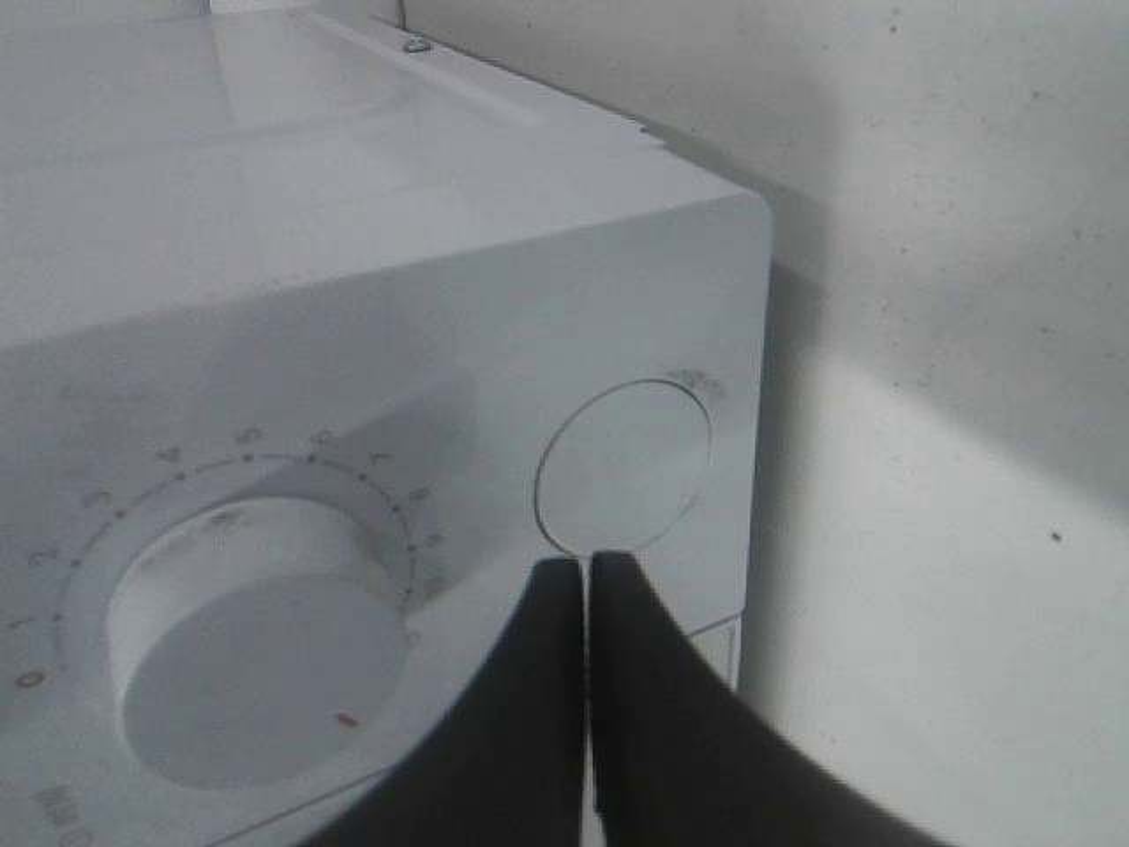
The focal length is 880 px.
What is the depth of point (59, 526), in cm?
11.1
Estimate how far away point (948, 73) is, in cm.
13.0
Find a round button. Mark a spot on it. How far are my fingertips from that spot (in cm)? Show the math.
Where the fingertips would meet: pixel (566, 621), depth ≈ 12.0 cm
Round button: pixel (625, 463), depth ≈ 14.9 cm
Ahead = object depth - fingertip depth = 14.9 - 12.0 = 2.9 cm
Right of the fingertips ≈ 1.0 cm
Down from the fingertips ≈ -1.9 cm
Straight-line distance = √(ahead² + right² + down²) = √(2.9² + 1.0² + (-1.9)²) = 3.6 cm
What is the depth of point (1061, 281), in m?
0.118
